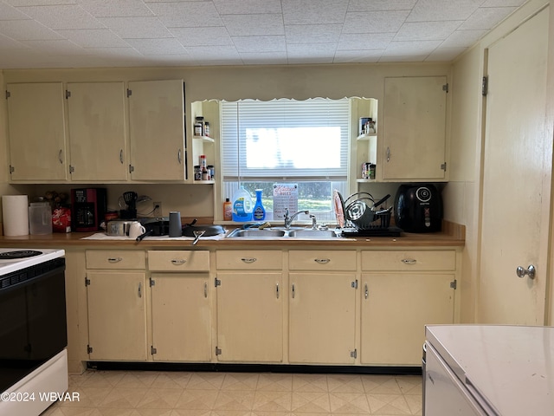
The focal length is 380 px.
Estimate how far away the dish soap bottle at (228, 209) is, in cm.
306.8
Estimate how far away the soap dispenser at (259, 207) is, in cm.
305.7
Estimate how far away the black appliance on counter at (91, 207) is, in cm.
287.7
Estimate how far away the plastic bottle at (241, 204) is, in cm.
304.9
